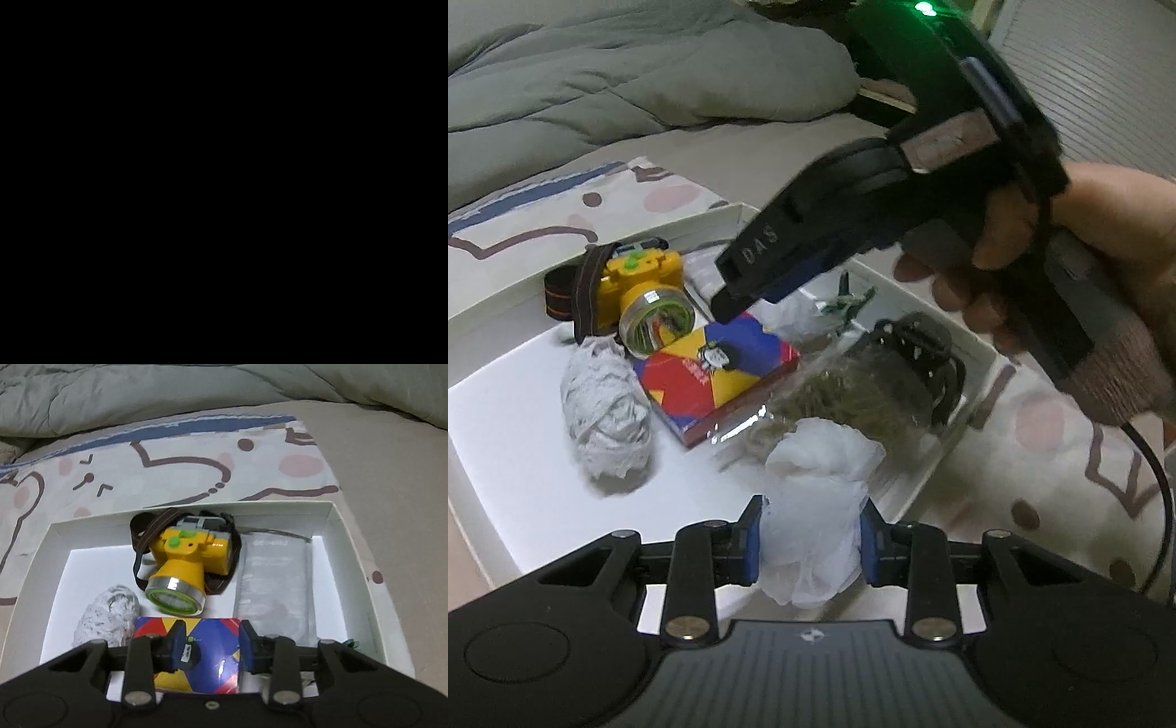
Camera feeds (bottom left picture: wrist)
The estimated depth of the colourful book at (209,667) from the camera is 168 millimeters.
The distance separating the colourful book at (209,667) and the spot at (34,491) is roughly 407 millimeters.
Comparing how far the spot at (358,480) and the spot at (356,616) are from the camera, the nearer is the spot at (356,616).
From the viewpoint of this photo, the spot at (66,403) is 452 millimeters away.
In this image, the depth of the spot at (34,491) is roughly 341 millimeters.
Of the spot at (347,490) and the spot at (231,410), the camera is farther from the spot at (231,410).
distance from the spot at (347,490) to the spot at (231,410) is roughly 307 millimeters
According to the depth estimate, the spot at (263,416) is 450 millimeters from the camera.
